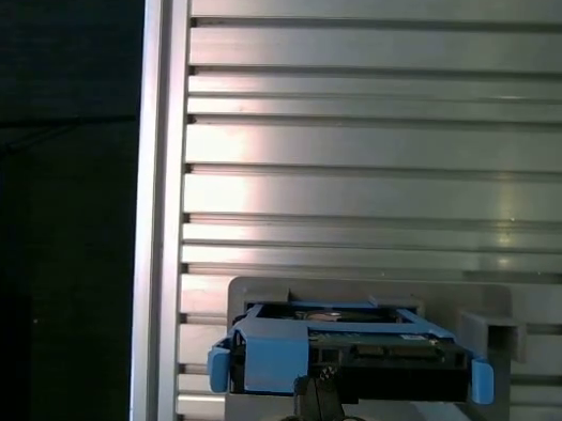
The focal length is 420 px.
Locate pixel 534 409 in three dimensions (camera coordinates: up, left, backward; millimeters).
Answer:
(-155, -197, -314)

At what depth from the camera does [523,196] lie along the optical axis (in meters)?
0.33

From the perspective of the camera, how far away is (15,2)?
124.5 centimetres

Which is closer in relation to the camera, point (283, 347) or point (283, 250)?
point (283, 347)

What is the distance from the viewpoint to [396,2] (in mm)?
340

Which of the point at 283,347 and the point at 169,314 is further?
the point at 169,314

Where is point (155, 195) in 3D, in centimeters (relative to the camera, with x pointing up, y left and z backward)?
(1.2, 10.0, -34.0)

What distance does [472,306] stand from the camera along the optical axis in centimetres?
31.8

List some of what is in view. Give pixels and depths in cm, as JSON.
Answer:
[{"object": "slatted table", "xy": [398, 139], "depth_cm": 33.3}, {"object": "grey stand", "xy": [488, 329], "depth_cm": 30.2}]

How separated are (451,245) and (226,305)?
18.2 centimetres

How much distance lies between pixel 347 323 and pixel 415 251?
127 mm

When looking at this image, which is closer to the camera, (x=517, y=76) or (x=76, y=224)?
(x=517, y=76)

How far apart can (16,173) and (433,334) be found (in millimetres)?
1292

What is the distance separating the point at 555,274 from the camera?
32.1 cm

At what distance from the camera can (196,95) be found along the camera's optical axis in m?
0.34

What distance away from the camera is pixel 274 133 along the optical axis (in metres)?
0.34

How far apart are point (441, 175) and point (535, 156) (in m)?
0.08

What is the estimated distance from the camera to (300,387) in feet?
0.48
